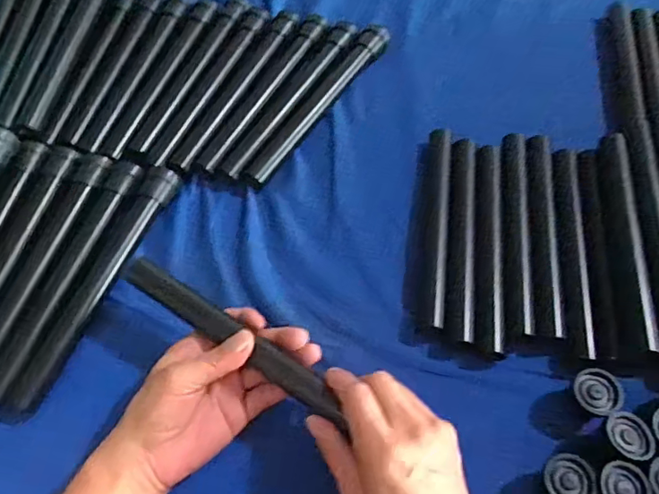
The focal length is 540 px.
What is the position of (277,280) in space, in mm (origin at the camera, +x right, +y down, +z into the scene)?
(-49, 31, 497)

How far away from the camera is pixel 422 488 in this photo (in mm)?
335

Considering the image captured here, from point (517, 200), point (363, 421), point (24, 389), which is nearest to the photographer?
point (363, 421)

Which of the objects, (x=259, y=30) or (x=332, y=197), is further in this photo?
(x=259, y=30)

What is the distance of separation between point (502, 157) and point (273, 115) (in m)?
0.244

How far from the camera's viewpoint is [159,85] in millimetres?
603

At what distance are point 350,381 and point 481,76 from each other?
0.407m

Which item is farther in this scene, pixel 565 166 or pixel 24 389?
pixel 565 166

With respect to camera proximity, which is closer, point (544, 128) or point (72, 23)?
point (544, 128)

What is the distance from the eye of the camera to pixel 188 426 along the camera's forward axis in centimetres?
39.8

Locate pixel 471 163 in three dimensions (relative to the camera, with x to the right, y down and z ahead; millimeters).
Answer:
(142, -84, 537)

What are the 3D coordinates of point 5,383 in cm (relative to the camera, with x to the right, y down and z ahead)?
(-26.9, 11.3, 44.6)

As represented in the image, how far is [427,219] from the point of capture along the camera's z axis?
0.517 meters

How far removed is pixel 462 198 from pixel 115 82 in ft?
1.331

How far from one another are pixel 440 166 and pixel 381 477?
31.4 centimetres

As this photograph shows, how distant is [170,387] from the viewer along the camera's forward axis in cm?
38.1

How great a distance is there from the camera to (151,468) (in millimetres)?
383

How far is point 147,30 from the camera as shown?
64.4 centimetres

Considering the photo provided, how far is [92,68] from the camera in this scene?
615mm

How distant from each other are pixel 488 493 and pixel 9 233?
0.483 meters

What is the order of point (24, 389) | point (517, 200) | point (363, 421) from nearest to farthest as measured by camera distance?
point (363, 421), point (24, 389), point (517, 200)

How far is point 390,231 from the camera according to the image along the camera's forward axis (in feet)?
1.704

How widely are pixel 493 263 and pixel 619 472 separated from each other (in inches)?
7.30
